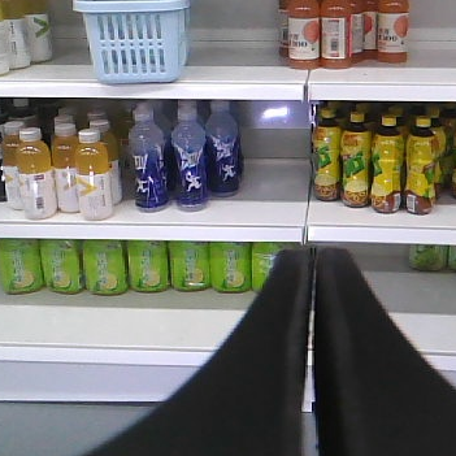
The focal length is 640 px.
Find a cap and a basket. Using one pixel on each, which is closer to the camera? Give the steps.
Cap: at (31, 135), depth: about 128.0 cm
Basket: at (135, 16), depth: about 113.5 cm
Compare the depths: 113.5 < 128.0
Closer to the camera: basket
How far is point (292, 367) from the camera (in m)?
0.078
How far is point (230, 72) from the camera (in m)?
1.287
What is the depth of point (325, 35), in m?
1.284
